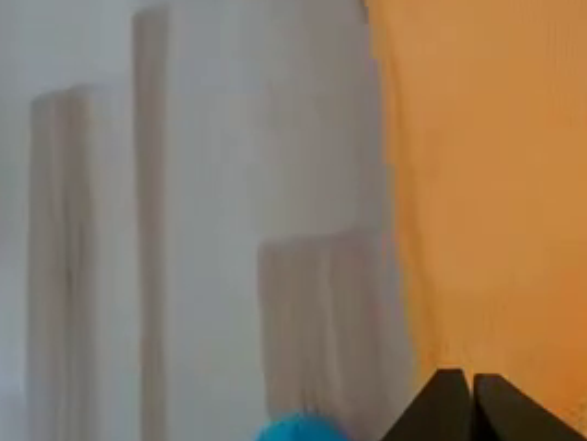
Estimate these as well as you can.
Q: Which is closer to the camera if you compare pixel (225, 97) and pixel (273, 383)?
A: pixel (273, 383)
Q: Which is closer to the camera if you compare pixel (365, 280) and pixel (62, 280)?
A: pixel (365, 280)
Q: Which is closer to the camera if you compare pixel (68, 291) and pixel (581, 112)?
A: pixel (581, 112)
